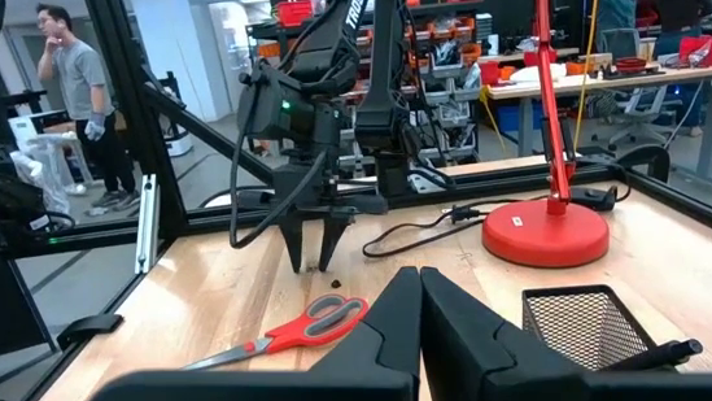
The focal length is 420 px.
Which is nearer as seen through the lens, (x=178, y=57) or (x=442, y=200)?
(x=442, y=200)

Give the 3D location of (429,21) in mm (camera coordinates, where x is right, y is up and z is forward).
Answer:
(362, 868, 2042)

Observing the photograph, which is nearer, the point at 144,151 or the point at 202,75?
the point at 144,151

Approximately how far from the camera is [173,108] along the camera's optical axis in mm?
613

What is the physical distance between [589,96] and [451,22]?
6.168 ft

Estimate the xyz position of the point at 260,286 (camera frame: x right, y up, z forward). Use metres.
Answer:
(-0.113, -0.102, 0.502)

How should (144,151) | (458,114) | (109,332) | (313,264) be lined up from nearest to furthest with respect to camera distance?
(109,332) → (313,264) → (144,151) → (458,114)

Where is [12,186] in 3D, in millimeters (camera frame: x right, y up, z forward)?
(-500, 20, 632)

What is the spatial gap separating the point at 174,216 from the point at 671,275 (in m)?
0.652

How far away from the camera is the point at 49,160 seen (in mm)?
3448

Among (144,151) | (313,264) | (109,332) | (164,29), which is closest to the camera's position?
(109,332)

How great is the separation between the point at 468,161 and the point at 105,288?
2.041 m

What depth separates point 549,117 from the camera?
51.0cm

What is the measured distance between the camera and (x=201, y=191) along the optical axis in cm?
318.5

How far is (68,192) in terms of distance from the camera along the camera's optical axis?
357.5 centimetres

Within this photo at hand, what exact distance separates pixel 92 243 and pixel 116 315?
264mm

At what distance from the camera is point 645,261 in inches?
17.28

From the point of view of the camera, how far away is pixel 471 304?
8.0 centimetres

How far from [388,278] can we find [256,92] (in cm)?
25.1

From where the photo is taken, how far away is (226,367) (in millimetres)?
379

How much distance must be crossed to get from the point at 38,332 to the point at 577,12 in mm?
4262

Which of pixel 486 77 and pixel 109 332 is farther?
pixel 486 77

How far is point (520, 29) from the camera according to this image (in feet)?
12.484
